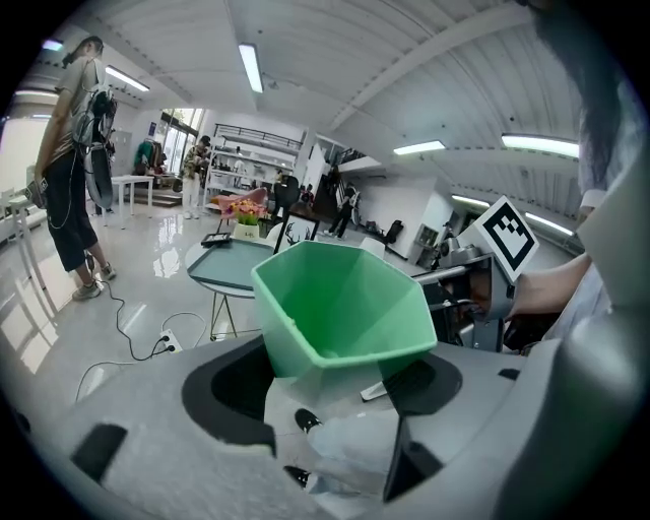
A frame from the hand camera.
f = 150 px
As seen in the photo, which lies farther from the camera: point (211, 211) or point (190, 236)?
point (211, 211)
Which object lies further away from the lens, point (248, 155) or point (435, 236)?
point (435, 236)
In this picture, how far from the camera is point (432, 241)? Report lengths in metres.
approx. 4.48m
Checking: how far is point (371, 247) from my camera right now? Report lengths in metres.
approx. 0.98m
What's the range from the camera to point (313, 126)? Report lengths in metres.
approx. 3.05m
